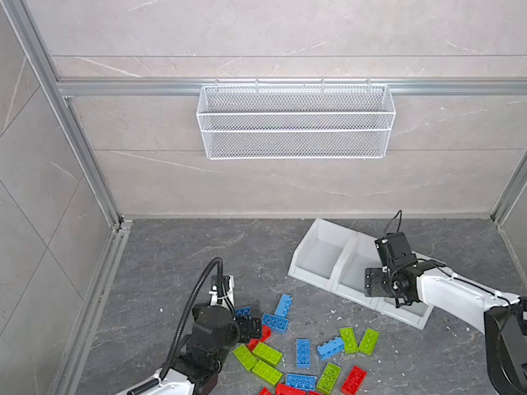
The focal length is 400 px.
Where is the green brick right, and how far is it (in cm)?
(326, 383), 88.2 cm
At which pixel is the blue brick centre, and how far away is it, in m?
(303, 352), 0.929 m
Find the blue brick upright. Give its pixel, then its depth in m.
(283, 309), 0.992 m
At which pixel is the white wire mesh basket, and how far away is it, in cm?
(358, 127), 89.9 cm
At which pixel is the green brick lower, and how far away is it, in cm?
(266, 371), 90.5 cm
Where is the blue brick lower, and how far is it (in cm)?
(305, 382), 88.6 cm
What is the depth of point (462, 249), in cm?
116.3
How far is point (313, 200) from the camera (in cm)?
122.9
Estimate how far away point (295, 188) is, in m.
1.187
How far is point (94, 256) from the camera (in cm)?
118.7
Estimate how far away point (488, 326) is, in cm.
54.1
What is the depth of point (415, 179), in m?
1.161
